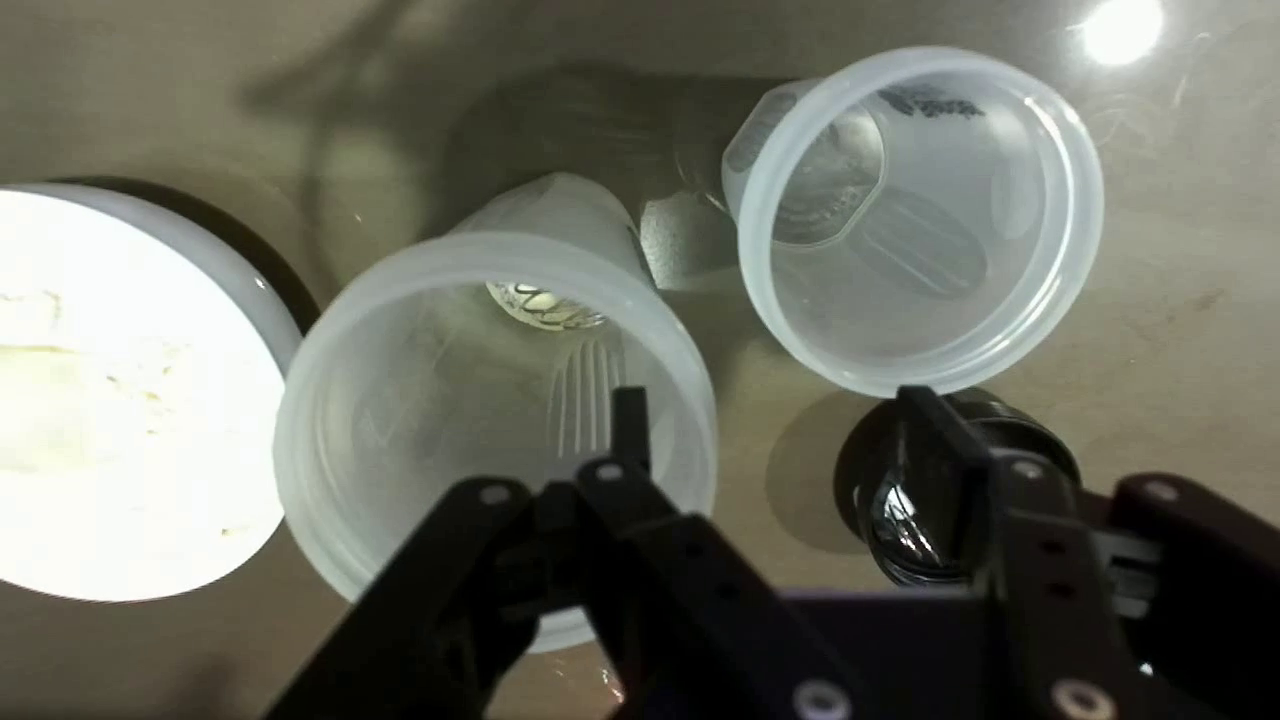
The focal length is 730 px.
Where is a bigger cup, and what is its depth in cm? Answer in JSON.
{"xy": [913, 173], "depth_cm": 28.5}
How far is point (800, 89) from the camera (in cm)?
28.2
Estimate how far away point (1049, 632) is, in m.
0.079
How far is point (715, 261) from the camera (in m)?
0.322
